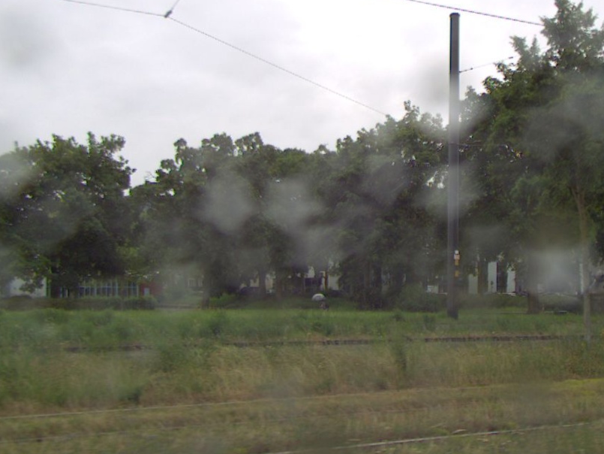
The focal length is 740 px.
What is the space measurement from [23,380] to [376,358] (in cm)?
547

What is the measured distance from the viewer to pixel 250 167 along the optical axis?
137 feet

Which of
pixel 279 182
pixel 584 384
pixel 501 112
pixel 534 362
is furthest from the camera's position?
pixel 279 182

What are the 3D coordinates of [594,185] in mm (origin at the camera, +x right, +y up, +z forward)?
(6209, 848, 15393)

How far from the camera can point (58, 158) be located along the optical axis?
40523mm

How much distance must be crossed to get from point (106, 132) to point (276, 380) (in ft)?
108

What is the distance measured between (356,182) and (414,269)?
91.4 feet

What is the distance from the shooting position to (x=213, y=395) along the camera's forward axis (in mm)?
10007

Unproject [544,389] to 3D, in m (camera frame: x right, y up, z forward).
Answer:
(3.41, -2.20, 10.10)

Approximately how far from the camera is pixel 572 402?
909cm

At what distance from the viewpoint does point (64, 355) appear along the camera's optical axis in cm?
1125

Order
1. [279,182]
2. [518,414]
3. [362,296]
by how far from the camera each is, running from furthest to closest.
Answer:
1. [279,182]
2. [362,296]
3. [518,414]

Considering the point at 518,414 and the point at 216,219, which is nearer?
the point at 518,414

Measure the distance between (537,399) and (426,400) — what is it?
1389mm

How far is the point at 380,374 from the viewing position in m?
11.4

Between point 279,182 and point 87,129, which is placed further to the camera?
point 279,182

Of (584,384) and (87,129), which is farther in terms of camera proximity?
(87,129)

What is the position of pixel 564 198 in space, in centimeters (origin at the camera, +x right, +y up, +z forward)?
(586, 61, 1622)

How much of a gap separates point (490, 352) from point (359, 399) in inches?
166

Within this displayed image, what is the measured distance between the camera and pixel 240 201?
38113mm

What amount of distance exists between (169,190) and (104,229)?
458 cm

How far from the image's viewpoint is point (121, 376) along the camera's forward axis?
1056 centimetres

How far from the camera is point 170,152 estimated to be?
135ft
